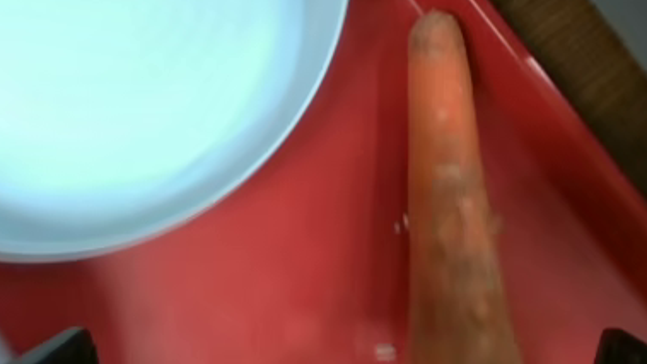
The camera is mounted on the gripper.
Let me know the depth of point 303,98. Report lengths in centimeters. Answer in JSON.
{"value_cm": 16.9}
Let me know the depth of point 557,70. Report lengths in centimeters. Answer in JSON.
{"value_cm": 18.9}
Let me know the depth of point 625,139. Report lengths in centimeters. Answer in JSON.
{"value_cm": 18.9}
